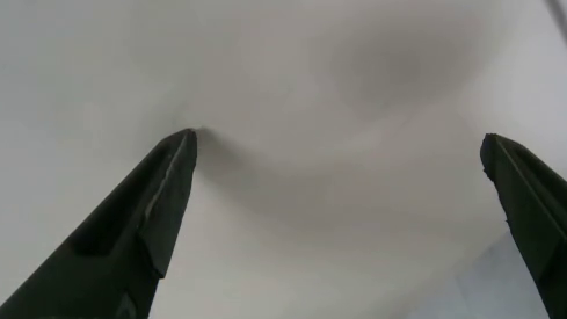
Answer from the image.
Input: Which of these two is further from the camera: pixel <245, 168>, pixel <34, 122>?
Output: pixel <245, 168>
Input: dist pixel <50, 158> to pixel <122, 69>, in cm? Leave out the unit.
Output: 4.9
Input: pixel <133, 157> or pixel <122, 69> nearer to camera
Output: pixel <122, 69>
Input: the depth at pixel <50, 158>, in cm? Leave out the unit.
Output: 13.5
